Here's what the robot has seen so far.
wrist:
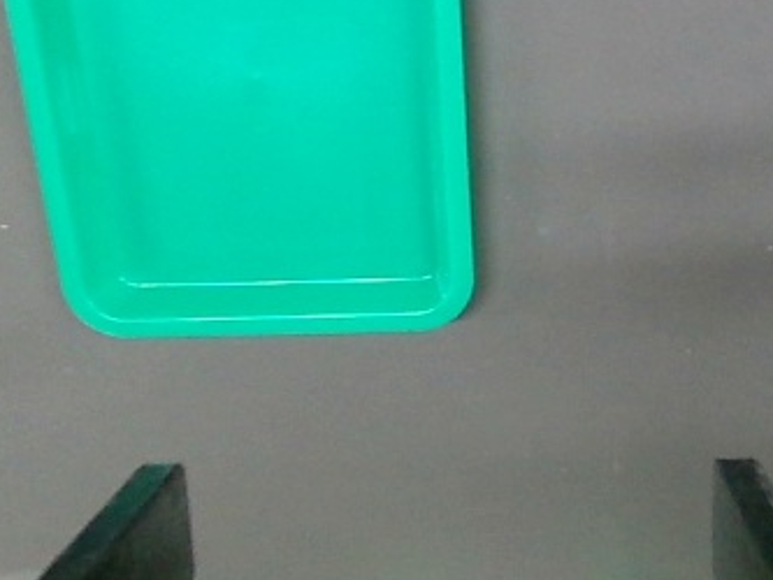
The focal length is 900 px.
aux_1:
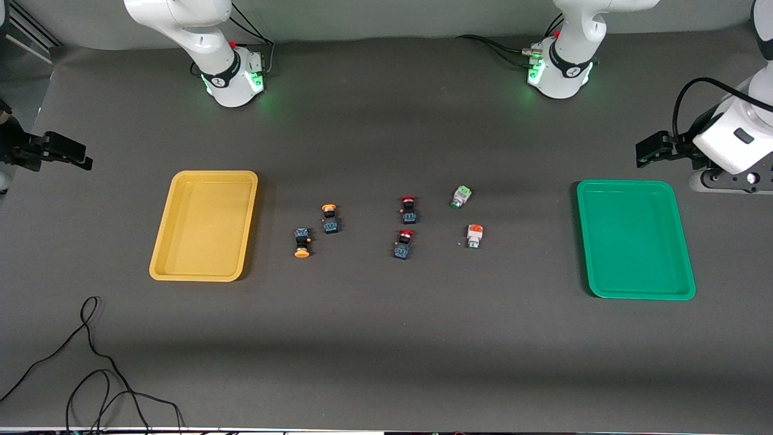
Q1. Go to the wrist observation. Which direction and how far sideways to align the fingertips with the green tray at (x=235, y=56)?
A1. 160 mm left

